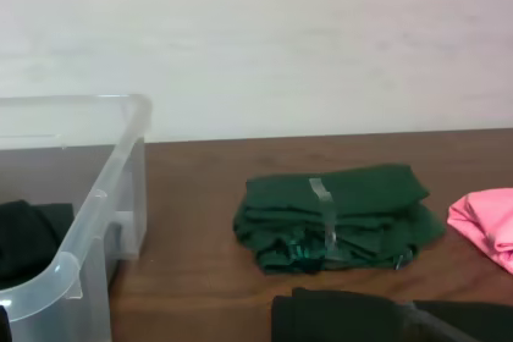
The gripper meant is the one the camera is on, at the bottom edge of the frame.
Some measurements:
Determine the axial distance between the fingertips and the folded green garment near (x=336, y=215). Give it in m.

roughly 0.237 m

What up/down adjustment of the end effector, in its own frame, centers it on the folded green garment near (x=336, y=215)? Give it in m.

down 0.089 m

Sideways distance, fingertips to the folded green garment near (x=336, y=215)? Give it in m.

right 0.114 m

